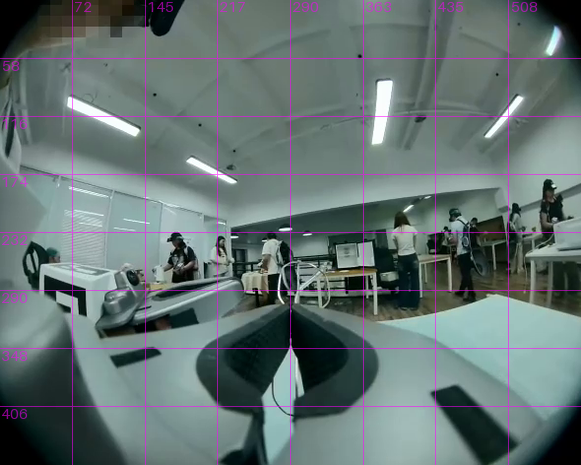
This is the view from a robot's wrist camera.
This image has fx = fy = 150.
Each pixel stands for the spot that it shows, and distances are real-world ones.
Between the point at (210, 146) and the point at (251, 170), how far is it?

~1.42m

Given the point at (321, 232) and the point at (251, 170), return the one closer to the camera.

The nearer one is the point at (251, 170).

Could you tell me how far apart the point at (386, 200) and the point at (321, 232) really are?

It comes to 3.11m.

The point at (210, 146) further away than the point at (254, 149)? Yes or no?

no

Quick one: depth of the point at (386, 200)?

2.97m or so.

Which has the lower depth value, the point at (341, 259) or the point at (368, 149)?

That's the point at (341, 259).

